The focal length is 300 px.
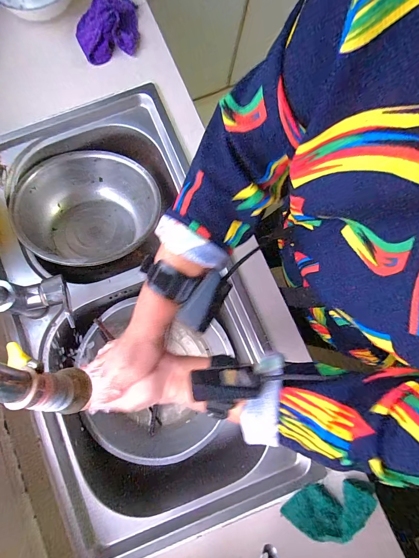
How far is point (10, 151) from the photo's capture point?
0.506m

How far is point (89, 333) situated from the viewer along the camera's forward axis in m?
0.535

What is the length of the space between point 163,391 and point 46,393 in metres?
0.162

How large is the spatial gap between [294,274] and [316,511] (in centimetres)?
35.3

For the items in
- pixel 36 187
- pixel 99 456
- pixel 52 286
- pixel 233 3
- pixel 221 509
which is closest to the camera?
pixel 52 286

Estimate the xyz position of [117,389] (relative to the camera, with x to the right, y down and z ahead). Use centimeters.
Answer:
(-11.2, 13.3, 33.5)

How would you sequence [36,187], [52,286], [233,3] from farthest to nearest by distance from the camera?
[233,3], [36,187], [52,286]

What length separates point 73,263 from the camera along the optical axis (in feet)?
1.503

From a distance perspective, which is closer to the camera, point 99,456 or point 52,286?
point 52,286

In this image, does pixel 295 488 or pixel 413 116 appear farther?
pixel 295 488

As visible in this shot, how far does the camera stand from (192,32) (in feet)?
3.689

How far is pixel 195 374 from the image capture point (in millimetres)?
306

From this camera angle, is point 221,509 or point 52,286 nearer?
point 52,286

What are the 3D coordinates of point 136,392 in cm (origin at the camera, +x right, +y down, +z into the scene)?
(-8.9, 13.7, 34.0)

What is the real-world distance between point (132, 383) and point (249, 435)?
0.142 m

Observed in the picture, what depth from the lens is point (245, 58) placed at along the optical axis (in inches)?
51.92

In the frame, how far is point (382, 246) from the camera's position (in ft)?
0.834

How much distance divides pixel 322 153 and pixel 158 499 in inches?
21.62

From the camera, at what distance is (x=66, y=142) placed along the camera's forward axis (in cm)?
55.0

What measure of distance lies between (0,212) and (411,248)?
24.52 inches

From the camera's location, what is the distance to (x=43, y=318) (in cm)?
46.9

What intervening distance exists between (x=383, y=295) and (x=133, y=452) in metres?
0.505

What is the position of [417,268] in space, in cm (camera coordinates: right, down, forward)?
(13.6, -0.6, 22.5)
